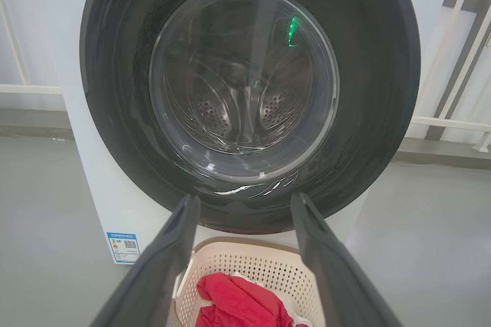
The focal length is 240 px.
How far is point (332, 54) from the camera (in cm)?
34.6
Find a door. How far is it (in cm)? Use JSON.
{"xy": [370, 114], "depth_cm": 36.4}
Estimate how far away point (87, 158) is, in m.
0.442
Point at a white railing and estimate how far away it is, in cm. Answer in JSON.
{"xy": [467, 124], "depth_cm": 138.8}
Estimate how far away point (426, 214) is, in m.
0.914
